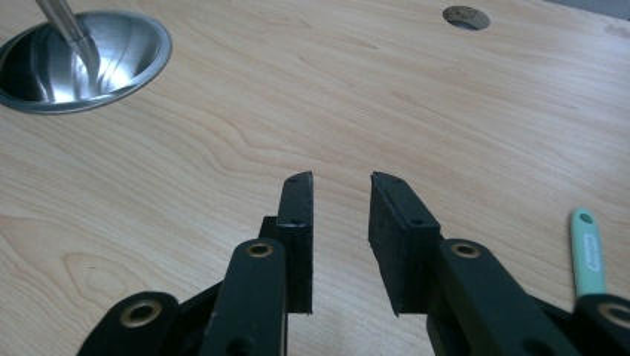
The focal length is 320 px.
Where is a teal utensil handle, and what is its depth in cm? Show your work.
Location: (589, 272)
Edge pixels: (572, 252), (600, 250)
Apparent size = √((600 - 572)² + (252 - 250)²) = 28 px
True size ≈ 1.6 cm
Depth = focal length × true size / apparent size = 320 × 1.6 / 28 = 18.3 cm
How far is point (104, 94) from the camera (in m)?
0.25
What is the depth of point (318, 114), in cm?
25.1
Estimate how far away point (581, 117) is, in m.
0.26
